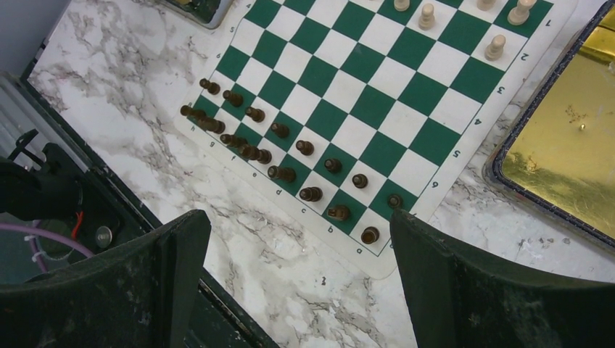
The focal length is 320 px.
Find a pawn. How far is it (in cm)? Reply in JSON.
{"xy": [494, 51], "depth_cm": 29.5}
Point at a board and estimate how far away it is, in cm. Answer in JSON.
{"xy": [385, 90], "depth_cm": 33.7}
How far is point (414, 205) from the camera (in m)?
0.320
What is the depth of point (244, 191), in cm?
38.2
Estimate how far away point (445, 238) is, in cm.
10.3
